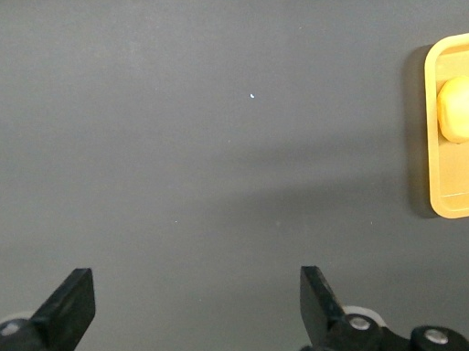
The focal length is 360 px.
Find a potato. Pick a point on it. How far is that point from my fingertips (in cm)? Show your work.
Where the fingertips would meet: pixel (198, 290), depth ≈ 16.4 cm
Potato: pixel (460, 110), depth ≈ 47.0 cm
Forward = object depth - fingertip depth = 47.0 - 16.4 = 30.6 cm
Right of the fingertips ≈ 33.1 cm
Down from the fingertips ≈ -12.4 cm
Straight-line distance = √(forward² + right² + down²) = √(30.6² + 33.1² + (-12.4)²) = 46.8 cm
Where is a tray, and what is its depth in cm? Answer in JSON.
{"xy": [464, 200], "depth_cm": 53.5}
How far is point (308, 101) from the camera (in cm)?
51.5
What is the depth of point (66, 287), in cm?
13.0
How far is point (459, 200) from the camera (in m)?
0.54
